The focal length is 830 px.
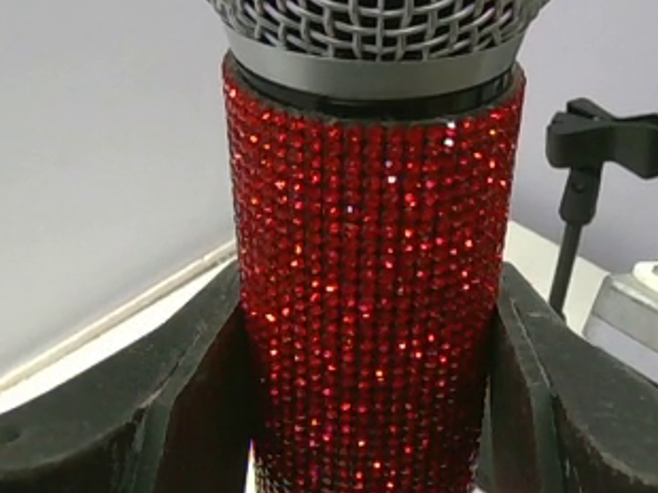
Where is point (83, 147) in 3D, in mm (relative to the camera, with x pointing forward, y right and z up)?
(700, -200, 82)

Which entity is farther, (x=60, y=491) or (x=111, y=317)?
(x=111, y=317)

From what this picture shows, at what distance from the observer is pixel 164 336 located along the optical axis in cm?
11.0

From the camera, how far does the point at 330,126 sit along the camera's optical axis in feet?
0.320

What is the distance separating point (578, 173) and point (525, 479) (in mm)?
442

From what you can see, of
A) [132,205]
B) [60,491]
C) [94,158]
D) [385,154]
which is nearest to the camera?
[60,491]

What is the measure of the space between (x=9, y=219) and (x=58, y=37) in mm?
152

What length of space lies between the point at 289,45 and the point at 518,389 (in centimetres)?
4.8

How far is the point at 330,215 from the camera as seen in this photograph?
0.340 feet

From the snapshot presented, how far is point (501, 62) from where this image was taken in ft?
0.323

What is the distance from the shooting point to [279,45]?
94mm

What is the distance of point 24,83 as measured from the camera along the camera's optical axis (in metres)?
0.630

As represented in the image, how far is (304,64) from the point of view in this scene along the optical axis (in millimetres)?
95

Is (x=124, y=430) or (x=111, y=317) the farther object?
(x=111, y=317)

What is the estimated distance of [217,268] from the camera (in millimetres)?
857

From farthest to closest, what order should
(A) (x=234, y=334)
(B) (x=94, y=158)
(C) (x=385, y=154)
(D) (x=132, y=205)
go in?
(D) (x=132, y=205) > (B) (x=94, y=158) > (A) (x=234, y=334) > (C) (x=385, y=154)

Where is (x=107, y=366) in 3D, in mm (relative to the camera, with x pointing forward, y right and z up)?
(101, -26, -14)

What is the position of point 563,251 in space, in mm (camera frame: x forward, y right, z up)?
(555, 159, -4)

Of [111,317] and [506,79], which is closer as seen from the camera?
[506,79]

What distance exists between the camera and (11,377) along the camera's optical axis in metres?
0.741

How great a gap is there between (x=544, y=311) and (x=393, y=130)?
1.47 inches

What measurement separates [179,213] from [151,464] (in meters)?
0.753
